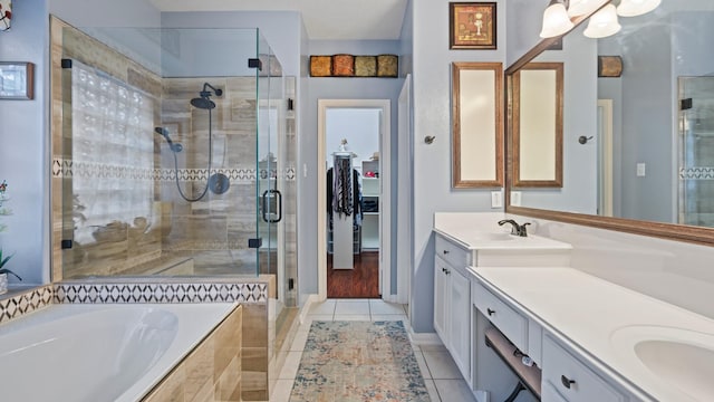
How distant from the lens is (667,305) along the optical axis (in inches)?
43.9

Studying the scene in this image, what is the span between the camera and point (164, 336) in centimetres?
150

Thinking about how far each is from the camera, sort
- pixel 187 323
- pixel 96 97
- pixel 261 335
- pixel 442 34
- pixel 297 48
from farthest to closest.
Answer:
1. pixel 297 48
2. pixel 442 34
3. pixel 96 97
4. pixel 261 335
5. pixel 187 323

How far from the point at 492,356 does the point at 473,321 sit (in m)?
0.21

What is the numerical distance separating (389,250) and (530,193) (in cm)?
156

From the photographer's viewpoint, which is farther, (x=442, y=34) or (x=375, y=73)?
(x=375, y=73)

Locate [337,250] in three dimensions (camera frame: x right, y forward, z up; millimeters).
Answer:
(-295, 4863, -751)

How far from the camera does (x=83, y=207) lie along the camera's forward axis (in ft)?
6.46

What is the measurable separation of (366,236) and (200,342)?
5056mm

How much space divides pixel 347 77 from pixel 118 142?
6.87 ft

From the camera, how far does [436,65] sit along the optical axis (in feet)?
8.03

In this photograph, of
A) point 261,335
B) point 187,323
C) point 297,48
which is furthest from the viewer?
point 297,48

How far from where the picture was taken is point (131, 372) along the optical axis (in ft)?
4.72

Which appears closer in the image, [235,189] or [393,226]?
[235,189]

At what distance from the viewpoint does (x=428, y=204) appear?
2455 mm

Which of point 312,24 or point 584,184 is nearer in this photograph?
point 584,184

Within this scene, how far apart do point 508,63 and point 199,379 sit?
274 cm

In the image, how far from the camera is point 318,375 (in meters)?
2.07

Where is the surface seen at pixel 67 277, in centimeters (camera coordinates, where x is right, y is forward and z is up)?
(-159, 176, -42)

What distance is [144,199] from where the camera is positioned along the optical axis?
2.50 metres

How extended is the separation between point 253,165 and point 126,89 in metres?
1.05

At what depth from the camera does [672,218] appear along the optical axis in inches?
44.9

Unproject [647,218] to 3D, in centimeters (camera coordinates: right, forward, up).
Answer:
(112, 124, -7)
